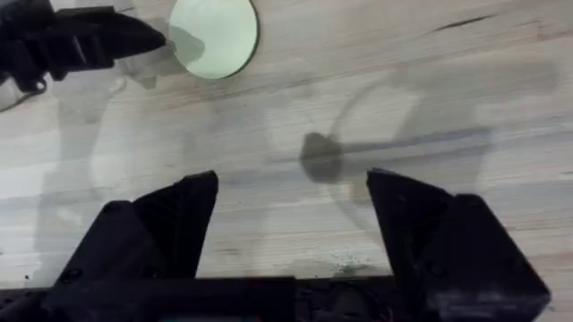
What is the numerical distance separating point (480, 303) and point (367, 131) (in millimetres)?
290

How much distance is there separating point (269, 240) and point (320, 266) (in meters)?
0.073

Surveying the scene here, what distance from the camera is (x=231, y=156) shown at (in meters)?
0.422

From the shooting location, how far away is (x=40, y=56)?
0.284 meters

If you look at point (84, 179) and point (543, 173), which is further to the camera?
point (84, 179)

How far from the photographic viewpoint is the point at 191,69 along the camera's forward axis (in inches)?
16.32

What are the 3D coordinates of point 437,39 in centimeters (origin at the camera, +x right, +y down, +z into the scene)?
(15.7, -12.5, 35.0)

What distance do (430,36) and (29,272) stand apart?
67.6 cm

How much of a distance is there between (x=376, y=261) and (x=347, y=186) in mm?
99

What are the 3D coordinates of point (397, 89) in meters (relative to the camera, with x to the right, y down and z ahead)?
(0.120, -0.075, 0.366)

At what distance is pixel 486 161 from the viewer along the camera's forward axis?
355 mm

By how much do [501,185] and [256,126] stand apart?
28.6 centimetres

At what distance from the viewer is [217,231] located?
0.442 metres

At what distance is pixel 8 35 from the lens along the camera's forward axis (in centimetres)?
26.5

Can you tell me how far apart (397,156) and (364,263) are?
0.452 feet

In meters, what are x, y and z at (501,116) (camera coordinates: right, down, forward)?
(0.224, -0.042, 0.346)

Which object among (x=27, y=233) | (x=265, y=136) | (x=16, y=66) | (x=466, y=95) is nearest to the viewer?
(x=16, y=66)

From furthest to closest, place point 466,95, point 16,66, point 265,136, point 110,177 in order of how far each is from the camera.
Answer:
1. point 110,177
2. point 265,136
3. point 466,95
4. point 16,66

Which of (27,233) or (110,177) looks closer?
(110,177)

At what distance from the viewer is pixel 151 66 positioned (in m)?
0.430

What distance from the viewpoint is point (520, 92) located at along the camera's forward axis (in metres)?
0.339

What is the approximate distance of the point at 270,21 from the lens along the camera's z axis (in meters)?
0.387
